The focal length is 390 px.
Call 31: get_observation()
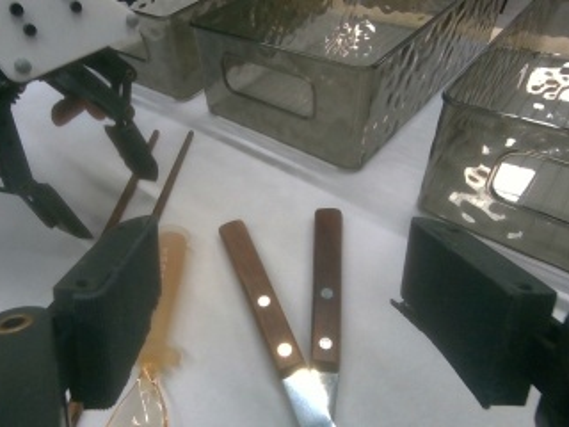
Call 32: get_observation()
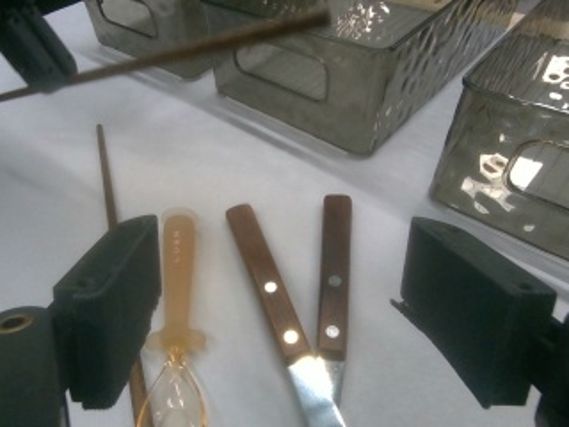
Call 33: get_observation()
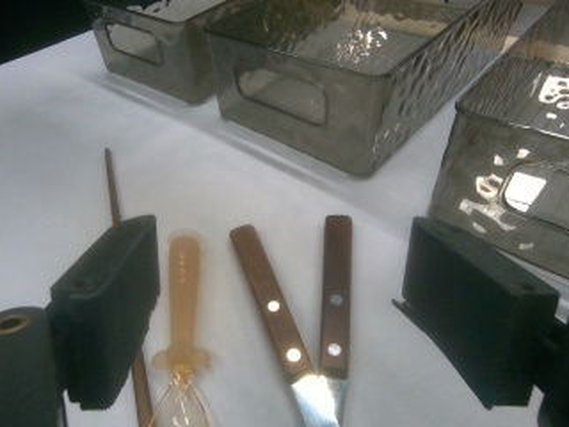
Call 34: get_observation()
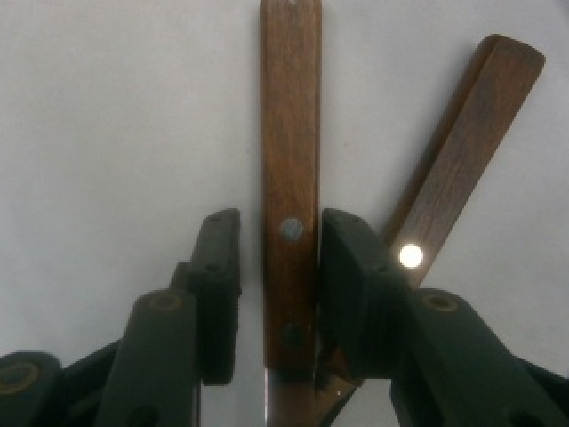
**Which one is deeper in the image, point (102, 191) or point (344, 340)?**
point (102, 191)

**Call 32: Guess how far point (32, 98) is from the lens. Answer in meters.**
0.333

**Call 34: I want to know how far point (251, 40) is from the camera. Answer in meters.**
0.109

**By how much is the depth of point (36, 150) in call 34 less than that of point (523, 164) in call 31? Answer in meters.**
0.085

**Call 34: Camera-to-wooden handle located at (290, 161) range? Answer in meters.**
0.102

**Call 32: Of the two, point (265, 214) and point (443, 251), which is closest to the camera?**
point (443, 251)

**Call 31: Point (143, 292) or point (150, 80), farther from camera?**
point (150, 80)

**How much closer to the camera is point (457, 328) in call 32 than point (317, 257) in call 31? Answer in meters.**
0.130

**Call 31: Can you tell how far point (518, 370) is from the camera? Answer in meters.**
0.073

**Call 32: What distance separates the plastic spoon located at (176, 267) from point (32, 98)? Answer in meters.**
0.254

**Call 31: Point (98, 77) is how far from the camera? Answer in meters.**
0.211

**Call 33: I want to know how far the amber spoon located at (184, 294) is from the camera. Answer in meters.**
0.209

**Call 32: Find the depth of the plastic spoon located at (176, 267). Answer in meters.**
0.206

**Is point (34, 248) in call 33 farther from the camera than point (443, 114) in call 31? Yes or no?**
Yes.

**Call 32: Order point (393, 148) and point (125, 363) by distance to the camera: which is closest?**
point (125, 363)

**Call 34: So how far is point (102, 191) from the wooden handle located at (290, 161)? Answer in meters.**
0.055

